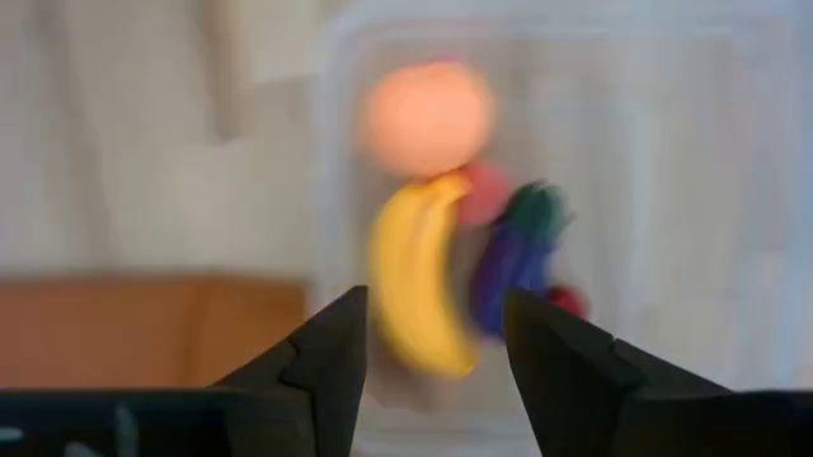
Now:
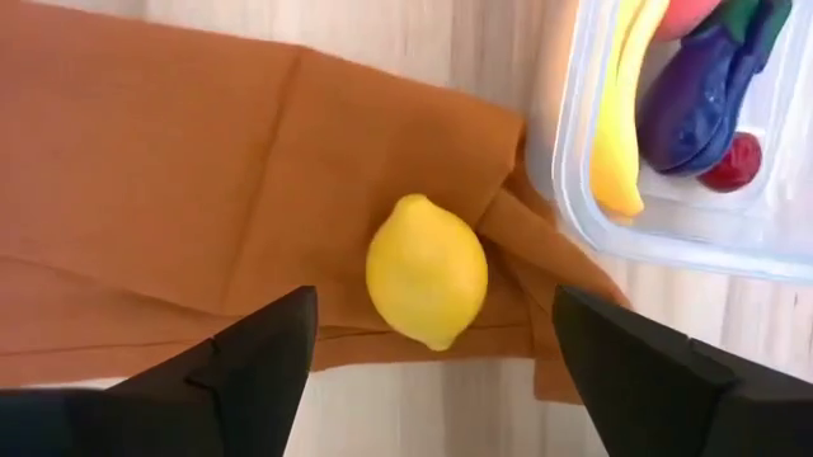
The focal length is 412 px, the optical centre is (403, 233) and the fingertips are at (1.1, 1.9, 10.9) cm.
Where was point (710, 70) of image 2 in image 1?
[504, 256]
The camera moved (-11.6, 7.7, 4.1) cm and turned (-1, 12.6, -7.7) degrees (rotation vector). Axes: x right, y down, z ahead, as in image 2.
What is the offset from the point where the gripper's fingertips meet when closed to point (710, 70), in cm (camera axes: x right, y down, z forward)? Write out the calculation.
In image 1: (504, 256)
Lens distortion: small
With the camera's turn undone = (504, 256) rotated by (1, -12.6, 7.7) degrees = (408, 255)
Disparity in x = 408 - 710 = -302 px
Pixels from centre = 408 - 403 = 5 px
Depth = (focal length * move right - pixels from centre * move ahead) / disparity = (412 * (-11.6) - 5 * 4.1) / (-302) = (-4779.2 - 20.5) / (-302) = -4799.7 / (-302) = 15.9 cm
Right of the camera: about 12.1 cm
Down from the camera: about -6.4 cm
From the fingertips = (right, down, depth) - fingertips = (12.1, -6.4, 15.9) - (1.1, 1.9, 10.9) = (11.0, -8.3, 5.0) cm
Between the fingers? no
